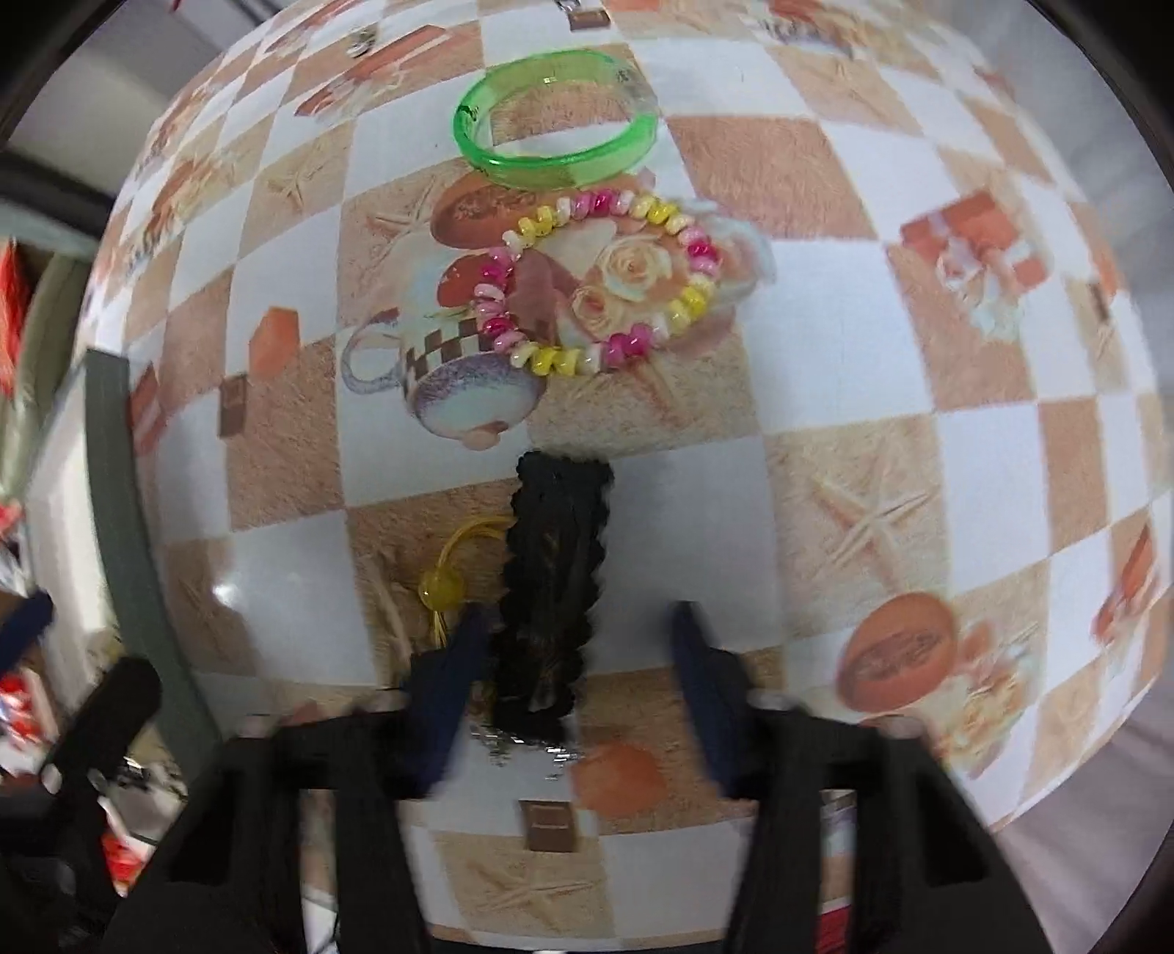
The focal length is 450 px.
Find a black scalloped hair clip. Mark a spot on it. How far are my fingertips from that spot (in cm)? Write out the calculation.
Where the fingertips would meet: at (579, 626), depth ≈ 12.9 cm
Black scalloped hair clip: at (557, 580), depth ≈ 11.7 cm
Ahead = object depth − fingertip depth = 11.7 − 12.9 = -1.2 cm
Right of the fingertips ≈ -0.6 cm
Down from the fingertips ≈ -1.6 cm
Distance = √(ahead² + right² + down²) = √((-1.2)² + (-0.6)² + (-1.6)²) = 2.1 cm
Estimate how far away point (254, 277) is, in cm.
14.6
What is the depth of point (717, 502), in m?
0.124
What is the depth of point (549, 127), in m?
0.128
